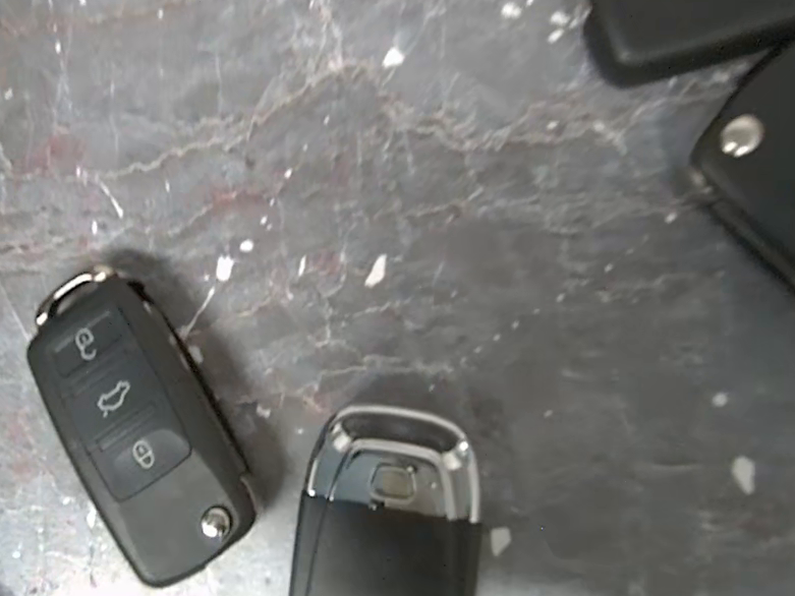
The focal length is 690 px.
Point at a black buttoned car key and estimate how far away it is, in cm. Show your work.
Location: (136, 418)
Edge pixels: (64, 283), (210, 559)
Size in the image = √((210 - 64)² + (559 - 283)²) = 312 px
True size ≈ 6.9 cm
Distance = focal length × true size / size in the image = 690 × 6.9 / 312 = 15.3 cm
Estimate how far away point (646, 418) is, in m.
0.15
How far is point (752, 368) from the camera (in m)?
0.14
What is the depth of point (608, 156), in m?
0.15
